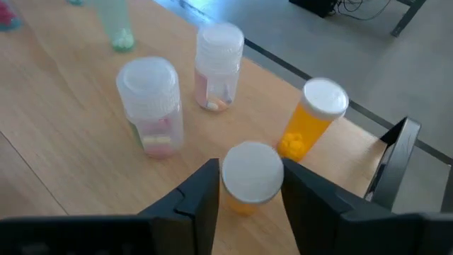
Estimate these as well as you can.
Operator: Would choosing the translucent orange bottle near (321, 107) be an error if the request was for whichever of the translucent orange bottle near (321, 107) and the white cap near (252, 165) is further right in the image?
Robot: no
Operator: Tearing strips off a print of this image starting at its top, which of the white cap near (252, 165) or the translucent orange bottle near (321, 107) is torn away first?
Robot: the translucent orange bottle
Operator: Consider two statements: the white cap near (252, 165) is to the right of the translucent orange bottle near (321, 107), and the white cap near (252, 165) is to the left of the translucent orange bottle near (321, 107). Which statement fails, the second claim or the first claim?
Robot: the first claim
